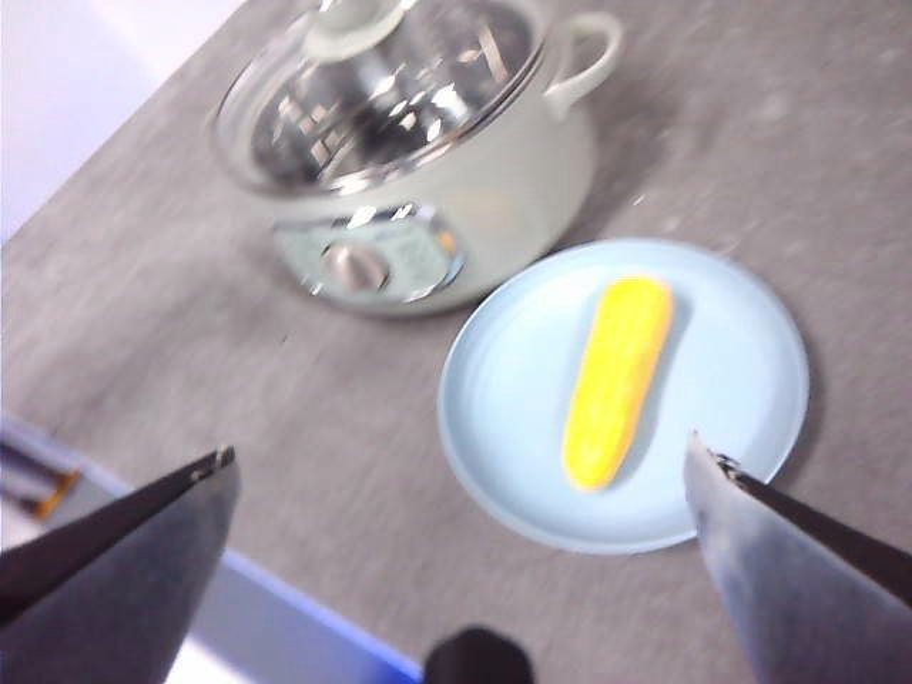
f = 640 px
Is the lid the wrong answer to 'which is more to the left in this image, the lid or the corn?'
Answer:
No
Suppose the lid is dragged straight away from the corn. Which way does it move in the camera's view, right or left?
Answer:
Left
